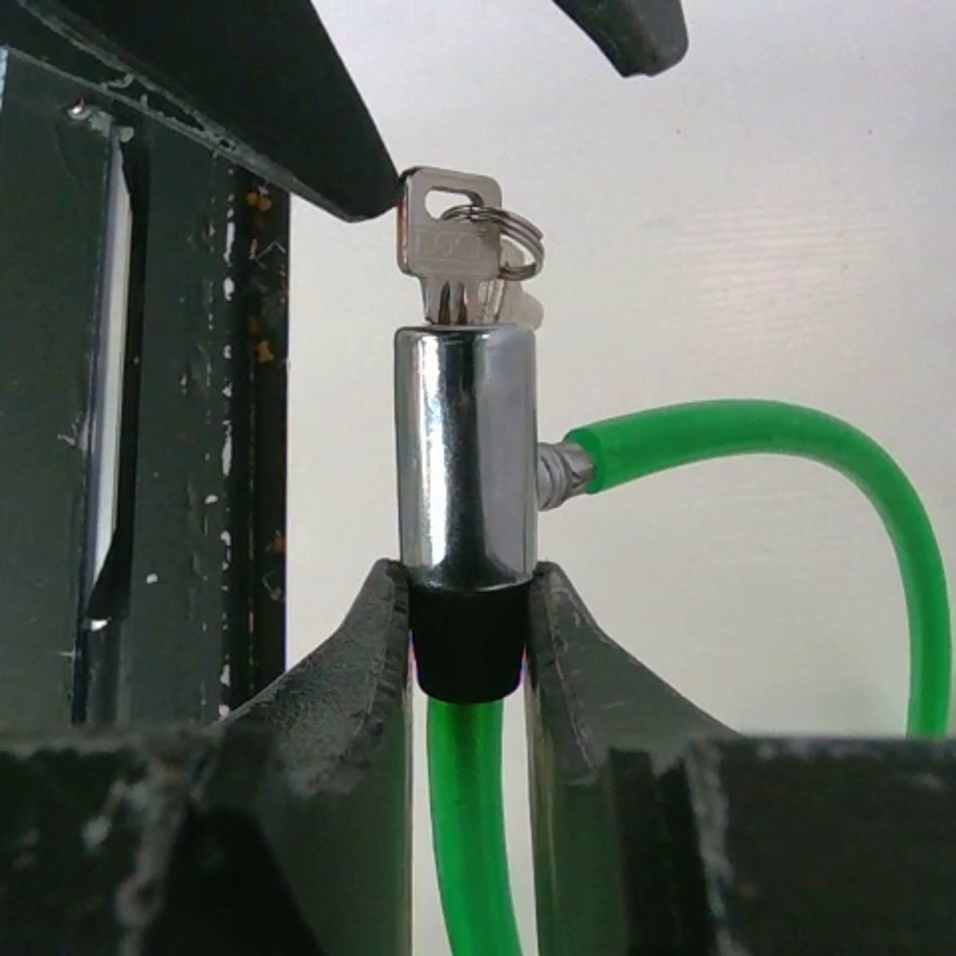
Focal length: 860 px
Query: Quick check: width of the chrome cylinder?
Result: 0.8 in
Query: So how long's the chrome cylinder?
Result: 1.5 in
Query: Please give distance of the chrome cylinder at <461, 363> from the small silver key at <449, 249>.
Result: 0.8 in
